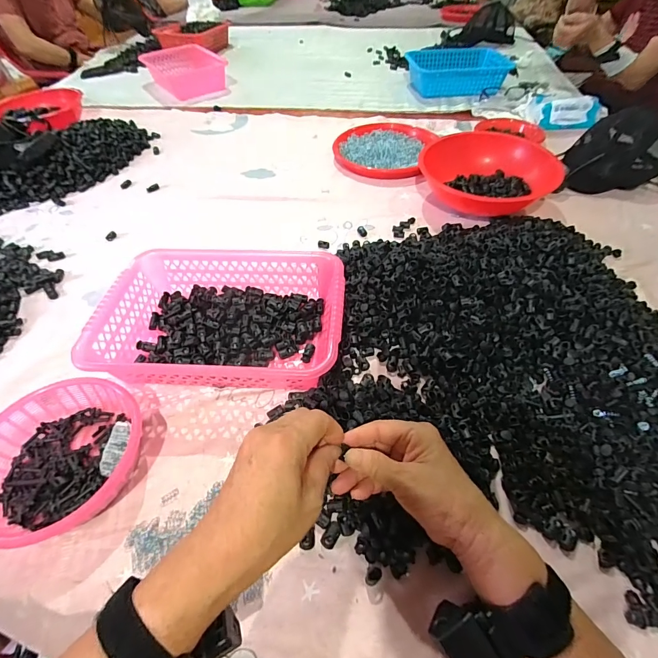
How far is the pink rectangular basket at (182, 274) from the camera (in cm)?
50.3
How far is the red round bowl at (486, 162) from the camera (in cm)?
70.4
